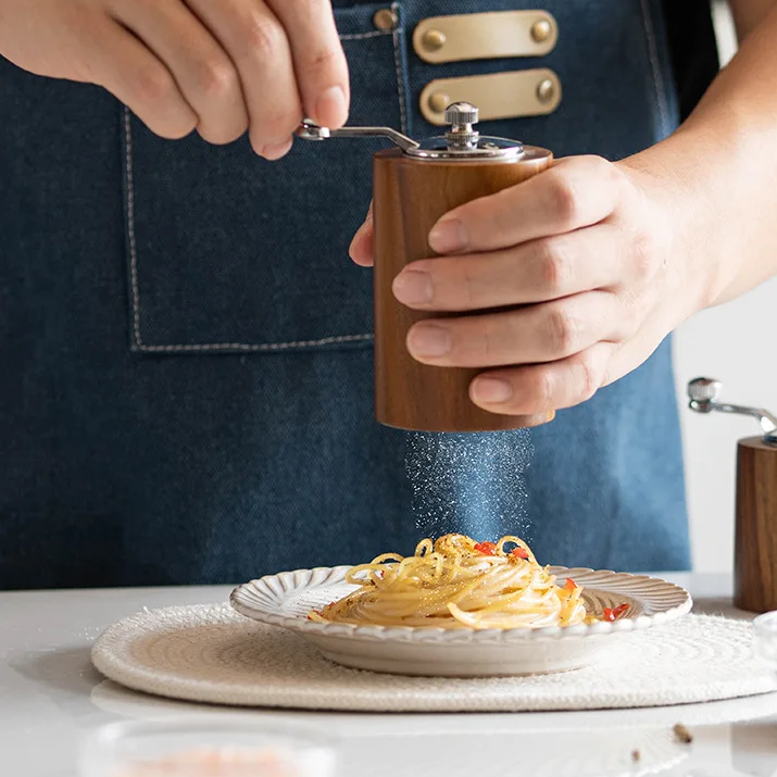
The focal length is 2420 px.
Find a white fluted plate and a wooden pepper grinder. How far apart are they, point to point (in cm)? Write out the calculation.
White fluted plate: at (461, 641), depth: about 75.4 cm
Wooden pepper grinder: at (408, 242), depth: about 77.6 cm
Offset across the image: about 12.7 cm
Depth offset = 77.6 - 75.4 = 2.2 cm
Distance = sqrt(offset across the image^2 + depth offset^2) = sqrt(12.7^2 + 2.2^2) = 12.9 cm
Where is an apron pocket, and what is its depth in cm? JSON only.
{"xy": [259, 223], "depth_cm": 101.0}
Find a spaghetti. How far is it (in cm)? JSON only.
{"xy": [459, 588], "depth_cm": 81.1}
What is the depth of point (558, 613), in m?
0.811
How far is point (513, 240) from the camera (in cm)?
76.7
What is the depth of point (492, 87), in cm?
101.7
